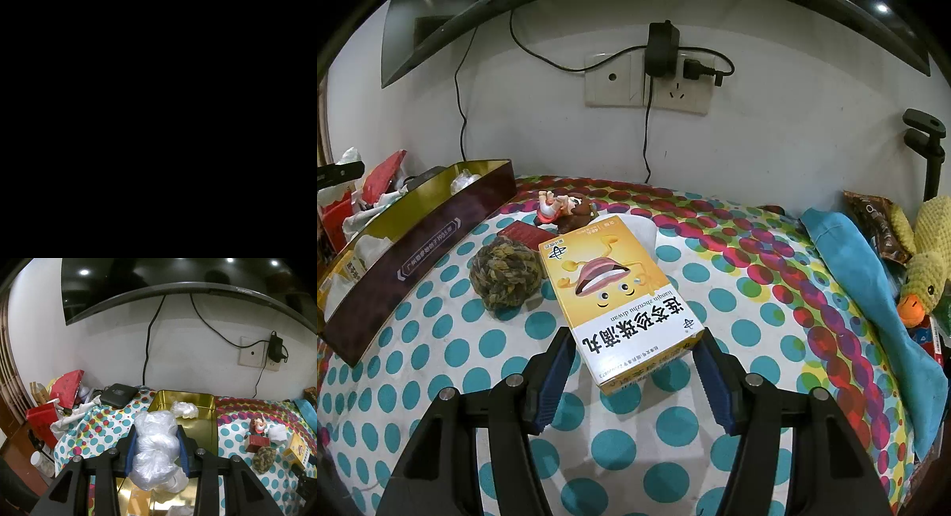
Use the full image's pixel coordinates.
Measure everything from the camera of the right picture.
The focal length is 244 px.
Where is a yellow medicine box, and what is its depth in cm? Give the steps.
Position in the image: (618, 294)
Edge pixels: (568, 323), (663, 273)
Size in the image = √((663 − 568)² + (323 − 273)²) = 107 px
Physical size ≈ 4.9 cm
Distance from the camera = focal length × physical size ÷ size in the image = 244 × 4.9 ÷ 107 = 11.2 cm
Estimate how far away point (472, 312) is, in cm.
16.9
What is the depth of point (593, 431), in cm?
11.4
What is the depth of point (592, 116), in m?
0.30
